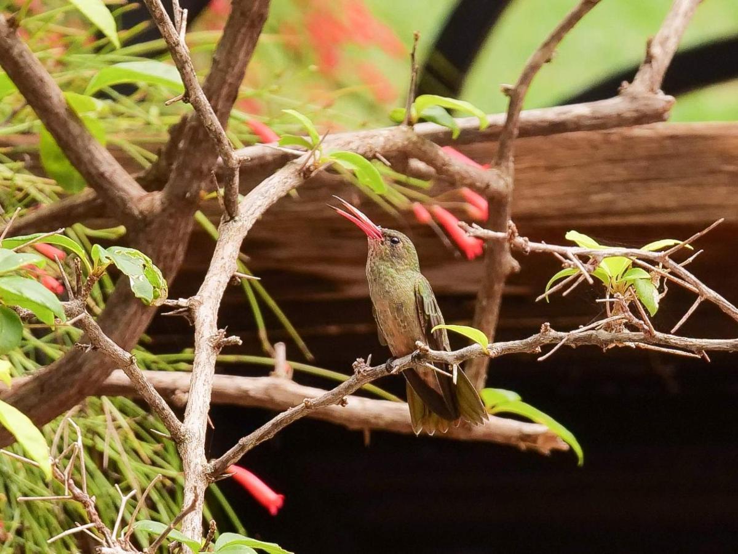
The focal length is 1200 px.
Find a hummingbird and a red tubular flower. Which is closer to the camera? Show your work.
Hummingbird: pixel (414, 325), depth ≈ 42.2 cm
Red tubular flower: pixel (457, 232), depth ≈ 50.1 cm
Compare the depths: 42.2 < 50.1
Closer: hummingbird
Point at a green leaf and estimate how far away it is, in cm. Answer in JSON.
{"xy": [136, 75], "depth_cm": 41.1}
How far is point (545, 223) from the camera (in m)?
0.573
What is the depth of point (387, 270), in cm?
42.2
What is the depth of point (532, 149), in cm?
57.8
